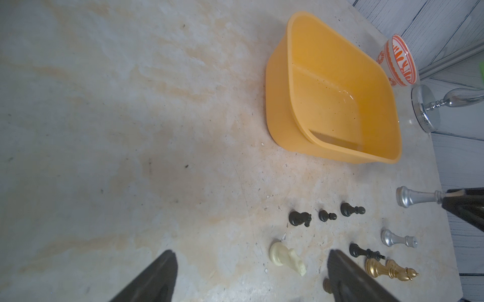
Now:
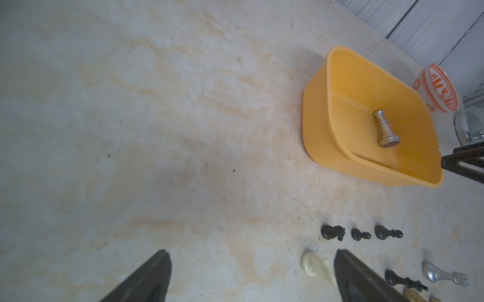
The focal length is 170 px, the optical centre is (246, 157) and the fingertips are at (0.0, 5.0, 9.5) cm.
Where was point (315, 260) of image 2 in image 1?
[282, 250]
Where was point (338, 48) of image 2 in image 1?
[300, 14]
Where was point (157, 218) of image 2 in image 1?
[86, 237]
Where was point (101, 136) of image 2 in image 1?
out of view
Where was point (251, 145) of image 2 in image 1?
[207, 133]
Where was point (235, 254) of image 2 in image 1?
[194, 260]
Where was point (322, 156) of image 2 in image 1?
[286, 140]
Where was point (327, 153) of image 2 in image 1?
[292, 138]
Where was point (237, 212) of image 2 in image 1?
[193, 214]
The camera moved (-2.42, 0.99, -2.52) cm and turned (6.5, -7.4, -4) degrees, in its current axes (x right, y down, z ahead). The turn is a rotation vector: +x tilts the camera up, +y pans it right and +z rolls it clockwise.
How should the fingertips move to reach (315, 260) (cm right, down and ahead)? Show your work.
In image 1: (282, 250)
Lens distortion: small
Corrected for the turn = (282, 250) rotated by (-6.5, 7.4, 4) degrees = (301, 284)
Disparity in y = 284 − 260 = 24 px
Pixels from centre = 284 − 157 = 127 px
Depth = (focal length × move down − pixels from centre × move ahead) / disparity = (170 × 0.99 − 127 × (-2.52)) / 24 = (168.3 − (-320.04)) / 24 = 488.34 / 24 = 20.3 cm
Right of the camera ≈ 8.3 cm
Down from the camera ≈ 11.5 cm
From the fingertips = (right, down, depth) − fingertips = (8.3, 11.5, 20.3) − (0.0, 5.0, 9.5) = (8.3, 6.5, 10.8) cm
If I closed now, would that point be between the fingertips? no
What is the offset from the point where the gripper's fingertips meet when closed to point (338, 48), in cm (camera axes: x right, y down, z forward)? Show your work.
In image 1: (300, 14)
Lens distortion: small
Corrected for the turn = (300, 14) rotated by (-6.5, 7.4, 4) degrees = (329, 42)
Disparity in x = 329 − 338 = -9 px, too small to triangulate
Estimated depth ≈ 23.0 cm
Right of the camera ≈ 12.5 cm
Down from the camera ≈ -13.9 cm
From the fingertips = (right, down, depth) − fingertips = (12.5, -13.9, 23.0) − (0.0, 5.0, 9.5) = (12.5, -18.9, 13.5) cm
If I closed now, would that point be between the fingertips? no
